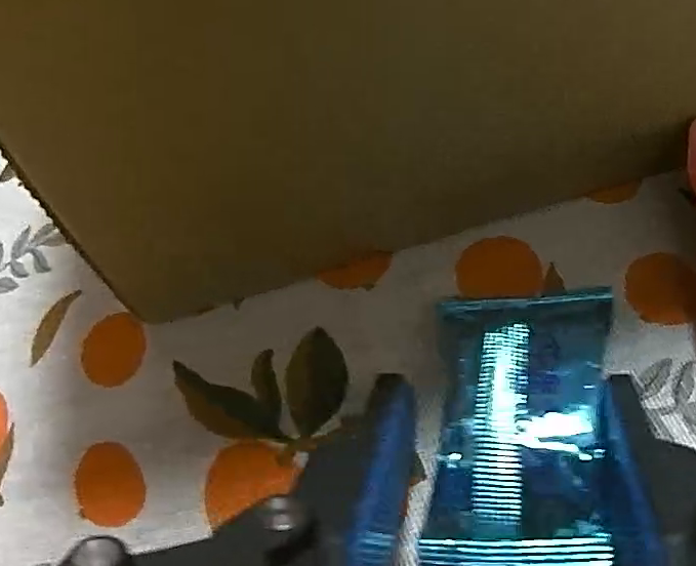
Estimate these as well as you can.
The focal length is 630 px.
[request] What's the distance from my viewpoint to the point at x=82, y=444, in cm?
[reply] The depth is 14.3 centimetres.
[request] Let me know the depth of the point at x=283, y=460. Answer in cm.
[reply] That's 13.1 centimetres.
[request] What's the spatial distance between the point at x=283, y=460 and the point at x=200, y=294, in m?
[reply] Best guess: 0.045 metres.
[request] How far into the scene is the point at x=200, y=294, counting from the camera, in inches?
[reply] About 5.9 inches.
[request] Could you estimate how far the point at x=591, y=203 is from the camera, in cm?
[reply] It's about 14.9 centimetres away.
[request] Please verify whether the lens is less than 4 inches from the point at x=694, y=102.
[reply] No
